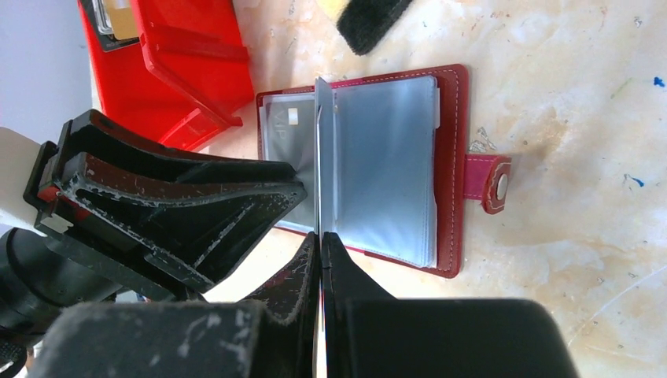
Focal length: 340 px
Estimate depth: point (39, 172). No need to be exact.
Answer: 0.15 meters
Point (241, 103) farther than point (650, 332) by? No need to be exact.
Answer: 0.13 meters
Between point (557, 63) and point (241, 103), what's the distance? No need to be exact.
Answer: 0.20 meters
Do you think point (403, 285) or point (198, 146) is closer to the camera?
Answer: Point (403, 285)
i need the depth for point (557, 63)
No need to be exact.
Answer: 0.13 meters
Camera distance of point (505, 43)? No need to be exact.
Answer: 0.14 meters
